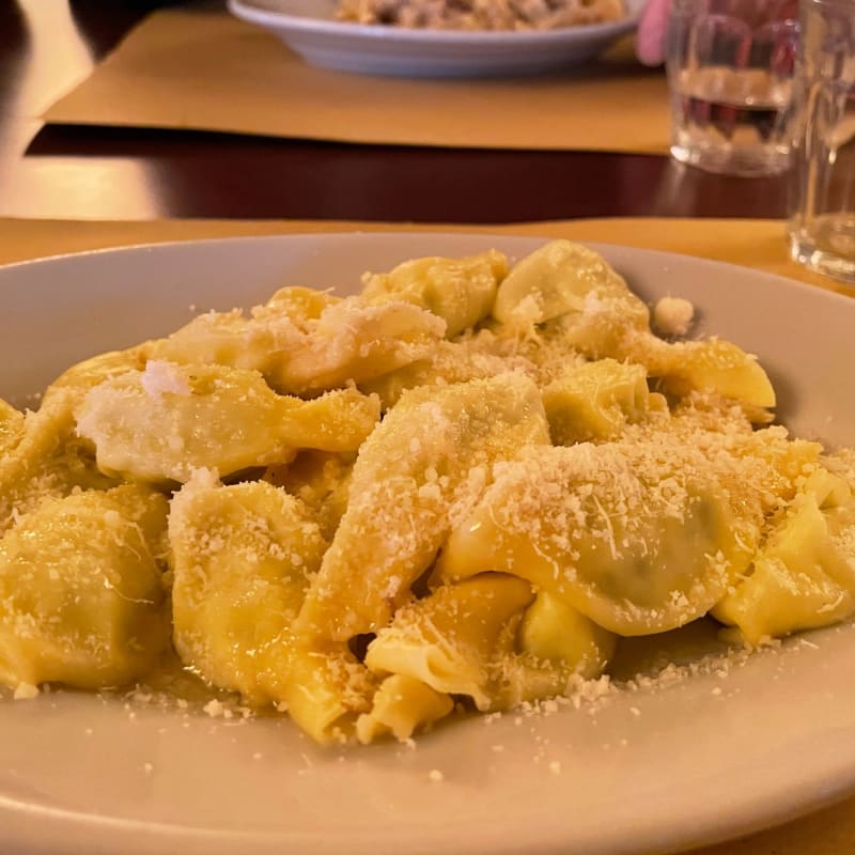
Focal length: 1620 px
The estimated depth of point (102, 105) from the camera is 92.9cm.
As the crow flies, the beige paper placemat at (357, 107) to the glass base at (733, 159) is 22.5cm.
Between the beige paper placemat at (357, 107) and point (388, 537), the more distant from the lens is the beige paper placemat at (357, 107).
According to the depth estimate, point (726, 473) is 55.7cm from the camera.
